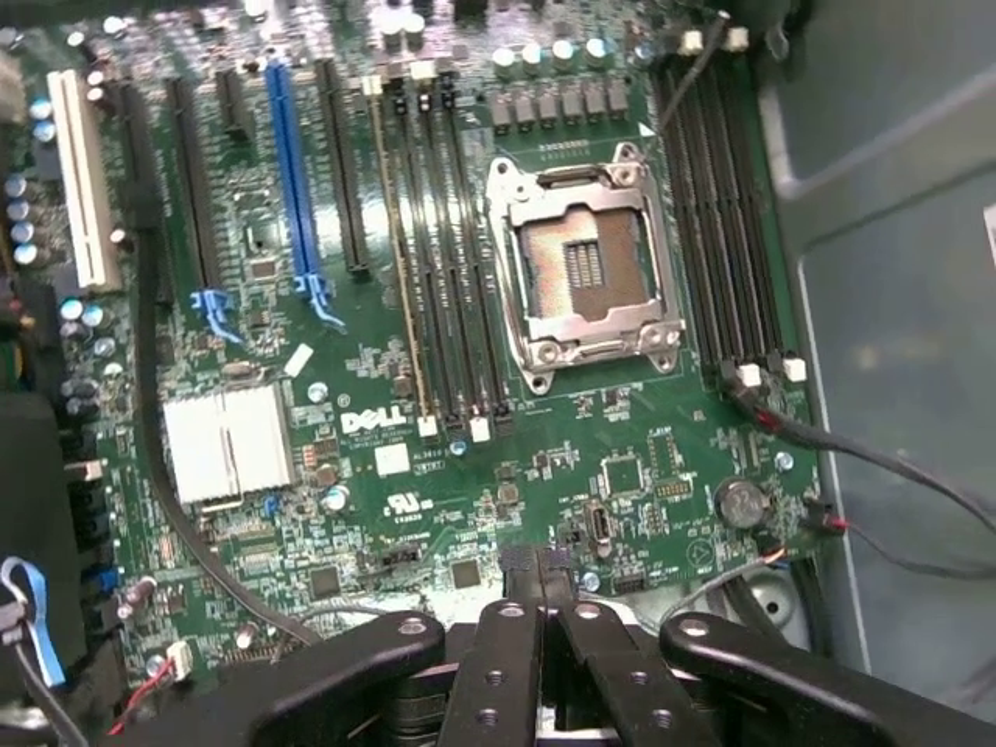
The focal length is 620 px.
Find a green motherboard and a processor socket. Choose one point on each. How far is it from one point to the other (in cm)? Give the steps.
Green motherboard: pixel (447, 341), depth ≈ 26.0 cm
Processor socket: pixel (582, 260), depth ≈ 26.8 cm
Gap in the image plane ≈ 6.9 cm
Depth gap = 26.8 - 26.0 = 0.8 cm
Straight-line distance = sqrt(gap in the image plane^2 + depth gap^2) = sqrt(6.9^2 + 0.8^2) = 6.9 cm
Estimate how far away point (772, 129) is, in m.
0.277
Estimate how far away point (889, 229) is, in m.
0.216
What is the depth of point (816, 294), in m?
0.263
